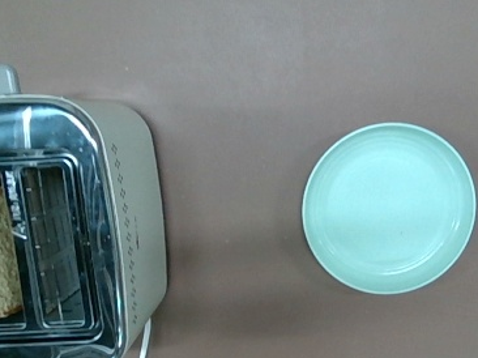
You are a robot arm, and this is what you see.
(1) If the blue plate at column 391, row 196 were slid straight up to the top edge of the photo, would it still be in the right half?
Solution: yes
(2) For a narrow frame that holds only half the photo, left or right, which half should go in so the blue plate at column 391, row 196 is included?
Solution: right
